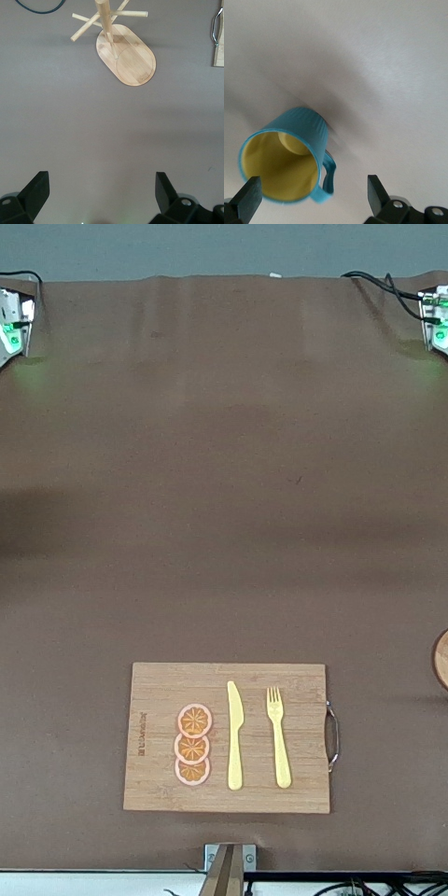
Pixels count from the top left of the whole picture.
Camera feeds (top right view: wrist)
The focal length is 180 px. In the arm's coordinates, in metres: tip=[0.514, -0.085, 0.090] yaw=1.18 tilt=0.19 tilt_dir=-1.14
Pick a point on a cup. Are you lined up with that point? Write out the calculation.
Cup: pixel (288, 154)
Going straight down, the gripper lands at: (316, 173)
Error right in the image ≈ -0.052 m
Error up in the image ≈ -0.019 m (as if seen from straight overhead; perspective puts the point's pixel above the landing spot)
Image right, in the arm's axes = (cos(yaw), sin(yaw)) = (cos(1.18), sin(1.18)) = (0.381, 0.925)
Image up, in the arm's axes = (-sin(yaw), cos(yaw)) = (-0.925, 0.381)
Move = error right × image right + error up × image up = -0.052 × (0.381, 0.925) + (-0.019) × (-0.925, 0.381) = (-0.002, -0.055) m
Target = tip + move = (0.514, -0.085) + (-0.002, -0.055) = (0.512, -0.140) m
Distance to move = √((-0.002)² + (-0.055)²) = 0.055 m
Lined up (within 0.02 m)? 0.055 ≥ 0.02, so no
